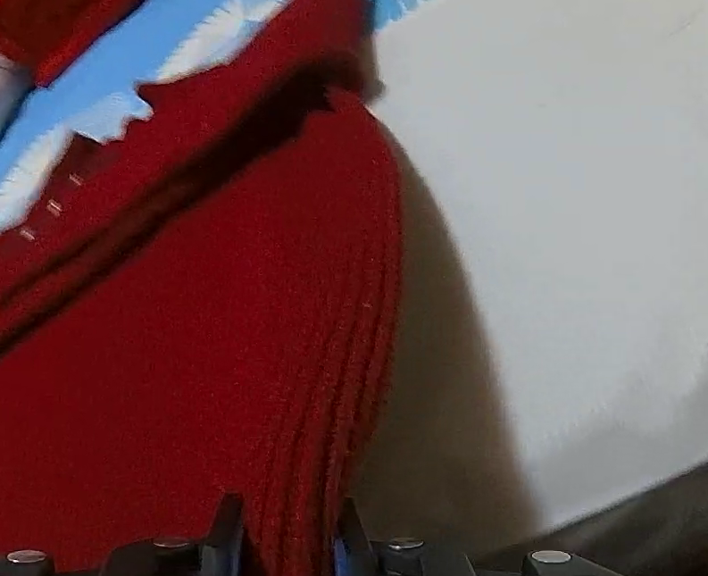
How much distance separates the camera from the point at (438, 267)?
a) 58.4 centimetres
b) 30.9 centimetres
b) 30.9 centimetres
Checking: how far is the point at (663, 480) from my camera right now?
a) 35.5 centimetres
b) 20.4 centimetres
b) 20.4 centimetres
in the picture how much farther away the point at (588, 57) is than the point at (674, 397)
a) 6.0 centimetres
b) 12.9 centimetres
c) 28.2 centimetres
b) 12.9 centimetres
